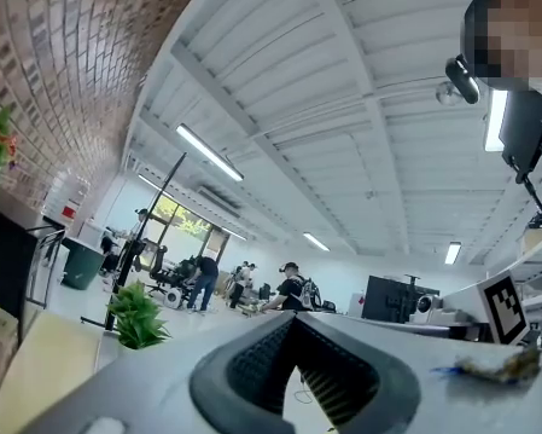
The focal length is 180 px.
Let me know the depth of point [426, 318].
approximately 12.0 cm
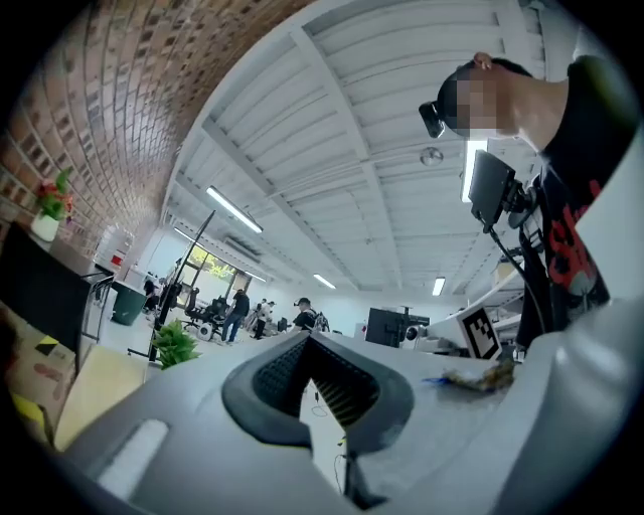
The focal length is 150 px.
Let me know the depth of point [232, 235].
approximately 416.0 cm
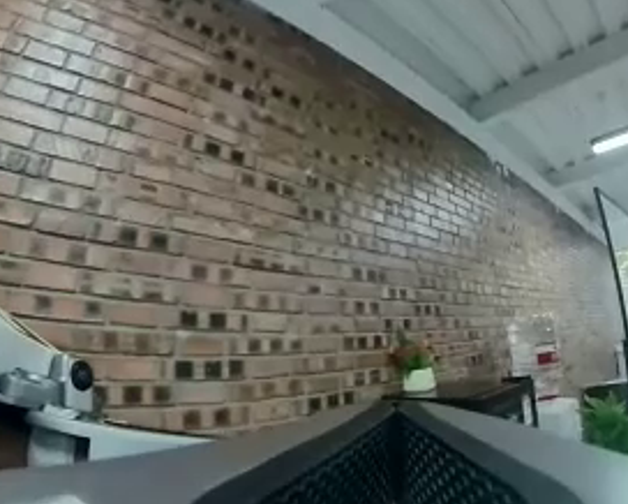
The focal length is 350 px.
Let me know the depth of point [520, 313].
approximately 193.2 cm
